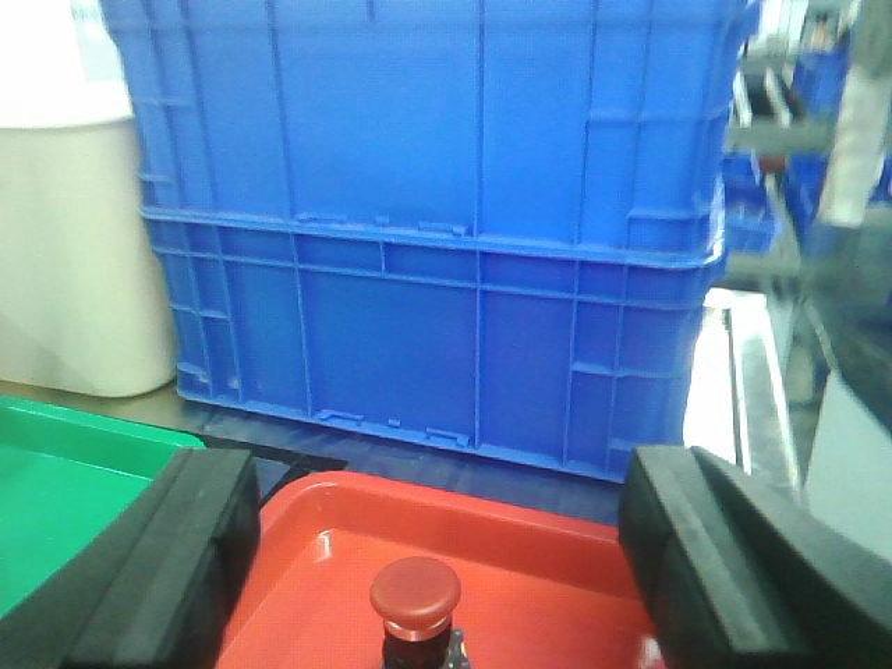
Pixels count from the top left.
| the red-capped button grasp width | 3.5cm |
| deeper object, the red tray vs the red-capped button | the red tray |
